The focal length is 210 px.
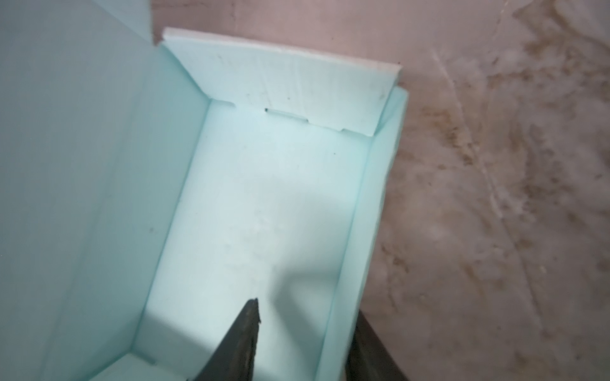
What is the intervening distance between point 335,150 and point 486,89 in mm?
82

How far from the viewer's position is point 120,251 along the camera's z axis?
0.338 ft

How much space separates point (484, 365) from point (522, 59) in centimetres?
13.9

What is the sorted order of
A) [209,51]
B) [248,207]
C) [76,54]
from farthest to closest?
[248,207] > [209,51] > [76,54]

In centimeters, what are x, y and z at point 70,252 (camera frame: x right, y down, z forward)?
(-9.2, 2.4, 8.5)

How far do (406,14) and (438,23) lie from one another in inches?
0.70

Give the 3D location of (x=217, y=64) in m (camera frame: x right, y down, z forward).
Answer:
(-0.039, -0.055, 0.102)

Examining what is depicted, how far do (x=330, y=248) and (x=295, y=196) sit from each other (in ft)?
0.102

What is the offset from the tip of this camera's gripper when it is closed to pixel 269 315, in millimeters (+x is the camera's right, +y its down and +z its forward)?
(-14, 10, 15)

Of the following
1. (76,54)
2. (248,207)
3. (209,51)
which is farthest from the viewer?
(248,207)

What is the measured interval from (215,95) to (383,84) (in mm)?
94

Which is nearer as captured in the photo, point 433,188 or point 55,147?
point 55,147

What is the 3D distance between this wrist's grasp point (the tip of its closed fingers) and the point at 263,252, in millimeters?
32

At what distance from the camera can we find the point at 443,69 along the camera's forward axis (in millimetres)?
114

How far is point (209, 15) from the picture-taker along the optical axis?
0.141 metres

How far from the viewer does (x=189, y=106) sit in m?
0.118

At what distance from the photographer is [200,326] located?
0.374 ft

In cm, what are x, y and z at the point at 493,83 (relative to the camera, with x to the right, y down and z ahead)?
(9.9, -5.0, 11.0)

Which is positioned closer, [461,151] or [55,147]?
[55,147]

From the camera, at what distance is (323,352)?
103 millimetres

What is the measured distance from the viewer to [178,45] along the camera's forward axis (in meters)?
0.098

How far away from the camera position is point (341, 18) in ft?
0.416

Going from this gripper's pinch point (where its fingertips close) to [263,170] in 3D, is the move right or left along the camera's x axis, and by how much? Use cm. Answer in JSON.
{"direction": "left", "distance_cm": 1.9}

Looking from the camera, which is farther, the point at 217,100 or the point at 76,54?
the point at 217,100

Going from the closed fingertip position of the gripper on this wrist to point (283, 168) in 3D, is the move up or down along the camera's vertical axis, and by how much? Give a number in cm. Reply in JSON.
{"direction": "up", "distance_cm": 6.1}

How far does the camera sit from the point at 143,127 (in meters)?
0.100

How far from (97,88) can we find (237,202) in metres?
0.072
